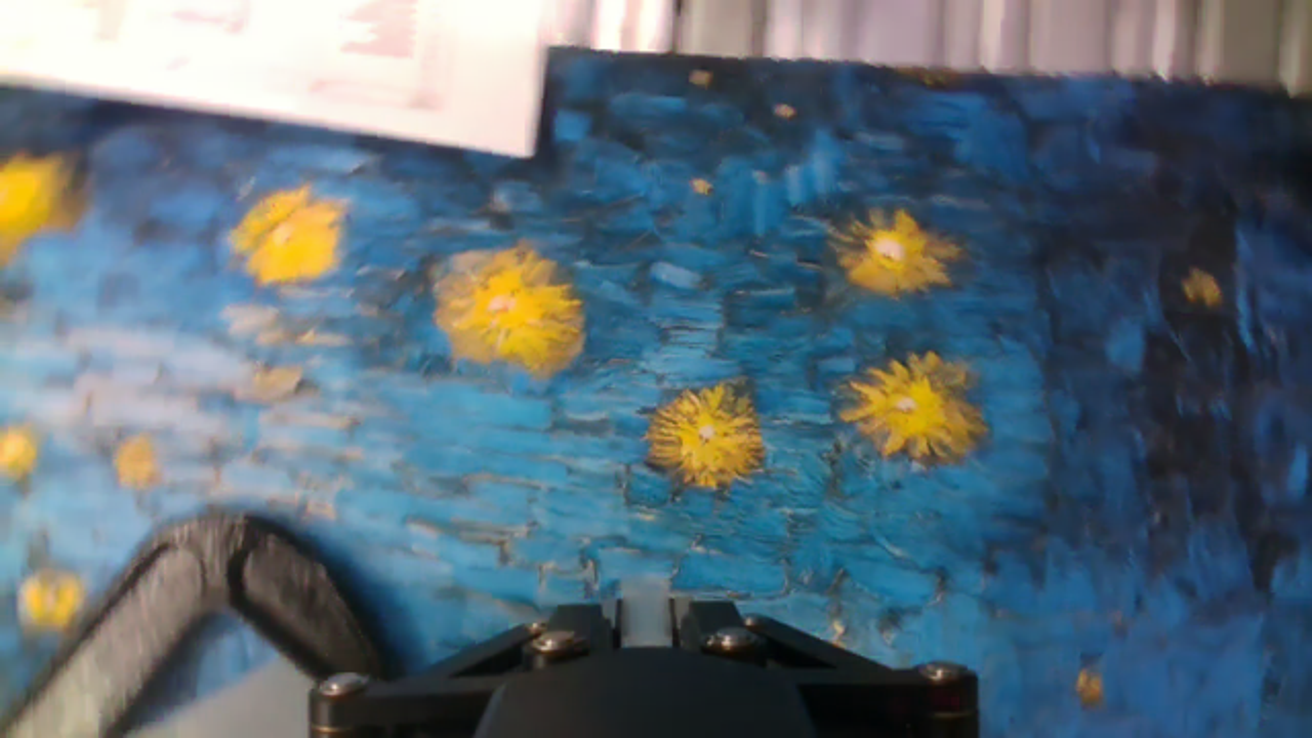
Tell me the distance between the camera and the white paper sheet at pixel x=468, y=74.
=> Looks like 421 mm.
